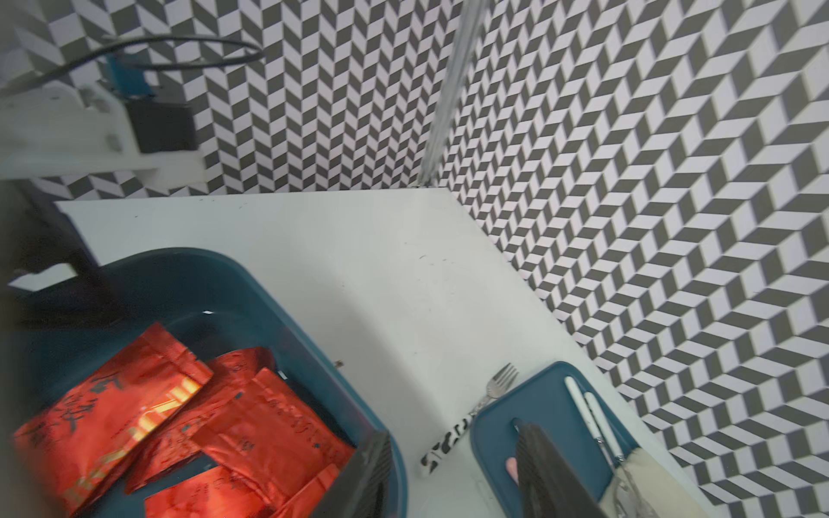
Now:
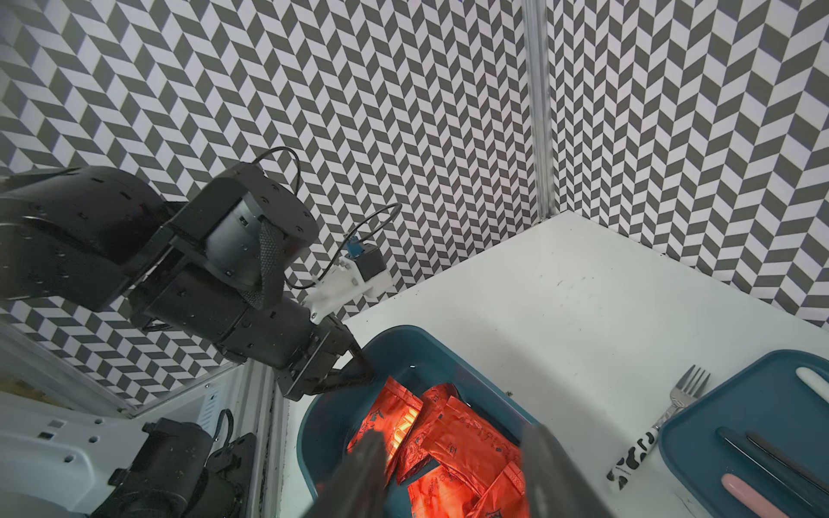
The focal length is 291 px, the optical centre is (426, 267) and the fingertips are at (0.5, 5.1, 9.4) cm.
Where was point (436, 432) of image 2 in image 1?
[226, 419]
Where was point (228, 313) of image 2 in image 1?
out of view
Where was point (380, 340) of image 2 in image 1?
[150, 261]
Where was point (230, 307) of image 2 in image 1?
out of view
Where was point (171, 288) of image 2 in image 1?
out of view
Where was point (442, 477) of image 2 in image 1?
[218, 483]
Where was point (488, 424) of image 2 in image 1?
[310, 412]
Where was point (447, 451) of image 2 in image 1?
[238, 448]
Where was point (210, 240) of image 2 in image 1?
out of view
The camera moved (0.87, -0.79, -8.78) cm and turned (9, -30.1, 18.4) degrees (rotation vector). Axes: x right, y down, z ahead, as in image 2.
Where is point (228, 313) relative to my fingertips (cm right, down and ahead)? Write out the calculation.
Same point in image 1: out of view, so can't triangulate
Depth by eye: about 22.5 cm
Right of the camera: about -15.5 cm
Down from the camera: about 3.3 cm
Offset = (right, down, depth) - fingertips = (-15.5, 3.3, 22.5) - (0.5, 5.1, 9.4) = (-16.0, -1.8, 13.1) cm
Between the fingers? no
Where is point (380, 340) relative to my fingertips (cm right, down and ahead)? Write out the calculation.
Same point in image 1: (150, 261)
Lens distortion: small, but non-square pixels can throw off triangulation
Depth by eye: about 34.1 cm
Right of the camera: about -5.4 cm
Down from the camera: about 8.0 cm
Offset = (right, down, depth) - fingertips = (-5.4, 8.0, 34.1) - (0.5, 5.1, 9.4) = (-5.9, 2.9, 24.7) cm
Between the fingers? no
